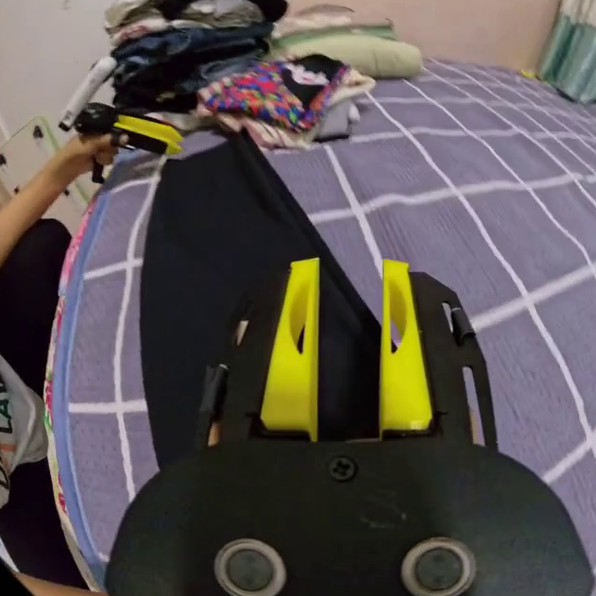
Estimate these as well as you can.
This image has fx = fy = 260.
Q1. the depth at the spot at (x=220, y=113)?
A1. Roughly 0.494 meters.

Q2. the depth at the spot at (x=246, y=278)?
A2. Roughly 0.354 meters.

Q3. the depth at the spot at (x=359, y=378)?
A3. Roughly 0.281 meters.

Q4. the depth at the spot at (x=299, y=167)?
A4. Roughly 0.462 meters.

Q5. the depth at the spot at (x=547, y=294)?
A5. Roughly 0.273 meters.

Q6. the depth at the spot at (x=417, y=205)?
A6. Roughly 0.377 meters.

